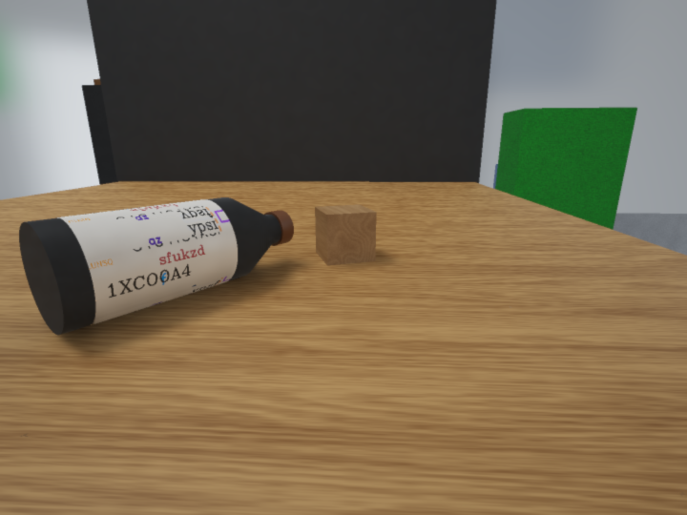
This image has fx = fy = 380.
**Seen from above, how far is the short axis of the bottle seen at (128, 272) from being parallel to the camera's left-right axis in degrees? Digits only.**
39

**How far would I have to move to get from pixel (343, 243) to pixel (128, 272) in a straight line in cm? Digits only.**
17.2

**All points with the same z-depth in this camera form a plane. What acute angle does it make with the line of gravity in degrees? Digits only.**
17

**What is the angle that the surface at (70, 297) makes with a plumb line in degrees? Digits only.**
6

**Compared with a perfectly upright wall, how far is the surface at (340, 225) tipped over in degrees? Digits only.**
0

